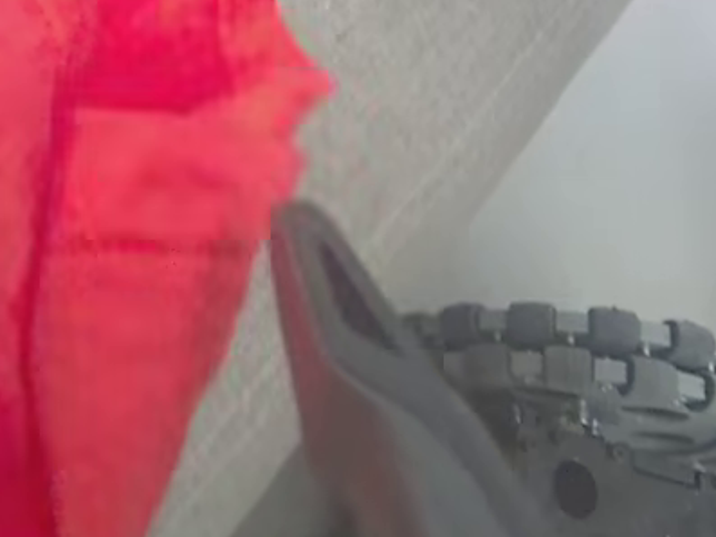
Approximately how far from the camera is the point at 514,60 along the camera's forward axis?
0.225 metres

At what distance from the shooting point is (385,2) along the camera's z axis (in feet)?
0.653

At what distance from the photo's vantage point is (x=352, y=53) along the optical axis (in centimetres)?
19.3

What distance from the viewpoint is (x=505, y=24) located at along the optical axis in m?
0.223

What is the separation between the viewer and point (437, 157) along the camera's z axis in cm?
20.7

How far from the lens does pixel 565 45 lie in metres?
0.234

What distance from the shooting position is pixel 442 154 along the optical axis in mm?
208
